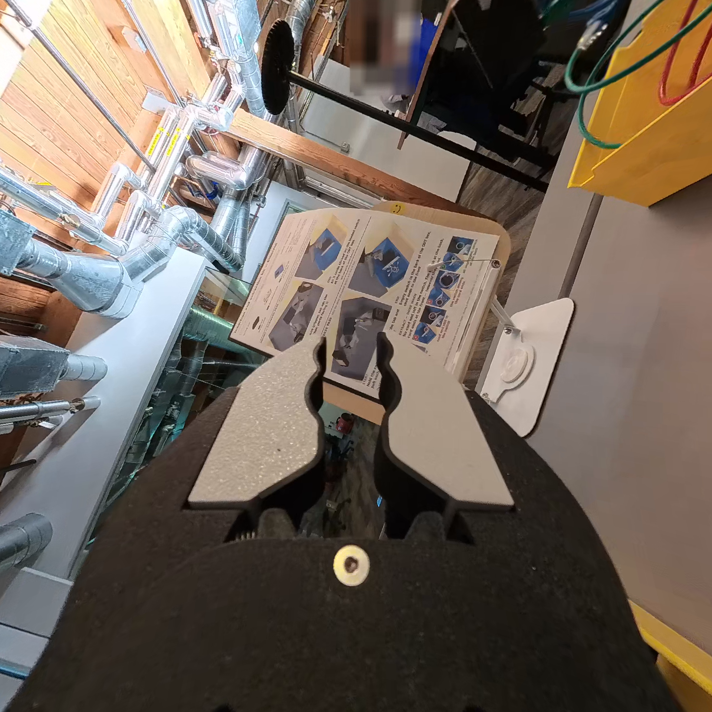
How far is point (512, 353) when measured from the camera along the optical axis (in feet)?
1.721

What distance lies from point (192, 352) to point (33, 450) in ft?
6.590

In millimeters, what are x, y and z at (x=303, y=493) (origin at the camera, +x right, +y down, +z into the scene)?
(-12, 32, 70)

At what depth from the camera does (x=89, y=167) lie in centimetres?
246.8

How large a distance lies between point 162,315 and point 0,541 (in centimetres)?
193.5

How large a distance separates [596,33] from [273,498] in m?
0.595

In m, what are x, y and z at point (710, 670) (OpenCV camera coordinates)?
(0.201, 0.178, 0.169)

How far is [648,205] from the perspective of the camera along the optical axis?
14.85 inches

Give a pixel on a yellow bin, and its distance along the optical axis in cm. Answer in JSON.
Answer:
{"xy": [647, 127], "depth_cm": 28.9}

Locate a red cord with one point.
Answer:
[663,91]

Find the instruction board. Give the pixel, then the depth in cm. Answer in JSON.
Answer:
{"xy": [369, 293], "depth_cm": 46.7}

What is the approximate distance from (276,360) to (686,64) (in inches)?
24.28

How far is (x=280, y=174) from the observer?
429.8 cm

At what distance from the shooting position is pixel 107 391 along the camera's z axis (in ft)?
8.365

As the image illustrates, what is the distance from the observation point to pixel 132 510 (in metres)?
0.060

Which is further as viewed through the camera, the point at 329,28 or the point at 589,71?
the point at 329,28

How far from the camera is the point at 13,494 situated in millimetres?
2439

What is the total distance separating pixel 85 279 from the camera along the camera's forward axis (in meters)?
2.091

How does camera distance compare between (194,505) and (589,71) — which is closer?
(194,505)

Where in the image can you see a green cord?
[573, 88]

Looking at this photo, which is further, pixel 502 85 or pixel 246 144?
pixel 246 144
